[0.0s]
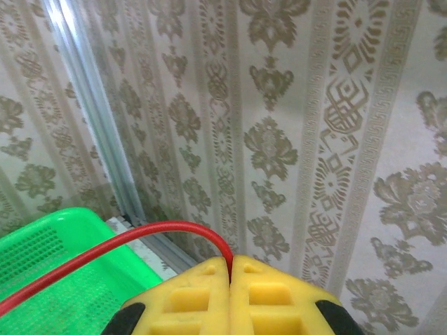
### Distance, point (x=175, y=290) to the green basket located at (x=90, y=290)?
506 millimetres

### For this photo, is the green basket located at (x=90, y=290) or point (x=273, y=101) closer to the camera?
Point (x=273, y=101)

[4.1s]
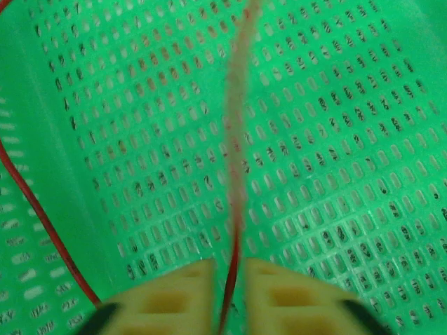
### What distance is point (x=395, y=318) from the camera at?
121 millimetres

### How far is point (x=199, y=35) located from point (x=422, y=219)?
140 millimetres

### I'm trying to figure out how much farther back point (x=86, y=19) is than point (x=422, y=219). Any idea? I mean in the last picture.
23 millimetres

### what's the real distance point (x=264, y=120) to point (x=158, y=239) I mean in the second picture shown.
77 millimetres

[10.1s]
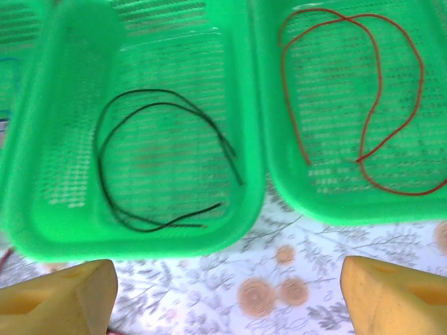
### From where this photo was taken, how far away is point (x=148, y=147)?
378 millimetres

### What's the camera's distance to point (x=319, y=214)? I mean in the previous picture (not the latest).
128 millimetres

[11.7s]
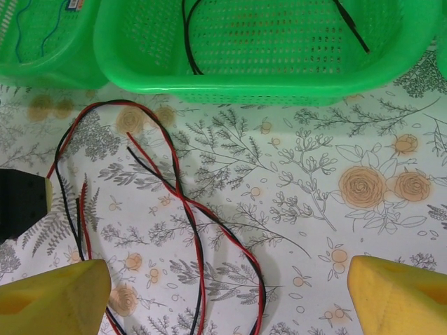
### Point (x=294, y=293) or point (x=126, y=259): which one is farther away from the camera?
Point (x=126, y=259)

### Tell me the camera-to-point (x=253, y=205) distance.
267 millimetres

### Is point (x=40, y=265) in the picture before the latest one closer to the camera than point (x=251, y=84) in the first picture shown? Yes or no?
No

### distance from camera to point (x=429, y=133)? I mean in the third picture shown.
313 millimetres

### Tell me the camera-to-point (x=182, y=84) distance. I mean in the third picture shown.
402 millimetres

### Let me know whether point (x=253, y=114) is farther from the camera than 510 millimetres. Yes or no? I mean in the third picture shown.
No

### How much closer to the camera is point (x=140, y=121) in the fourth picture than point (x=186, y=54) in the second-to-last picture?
97 millimetres

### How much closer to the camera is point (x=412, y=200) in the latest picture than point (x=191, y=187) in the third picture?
113 millimetres

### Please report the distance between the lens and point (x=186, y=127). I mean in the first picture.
380 millimetres

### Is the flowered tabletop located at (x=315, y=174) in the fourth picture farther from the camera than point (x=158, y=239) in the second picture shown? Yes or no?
Yes

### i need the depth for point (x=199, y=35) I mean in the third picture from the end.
141 millimetres

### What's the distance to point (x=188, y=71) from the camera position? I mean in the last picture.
317 millimetres

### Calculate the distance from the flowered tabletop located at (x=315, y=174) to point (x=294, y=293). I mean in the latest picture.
109 millimetres

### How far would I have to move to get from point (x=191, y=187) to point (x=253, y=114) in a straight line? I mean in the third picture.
135 millimetres

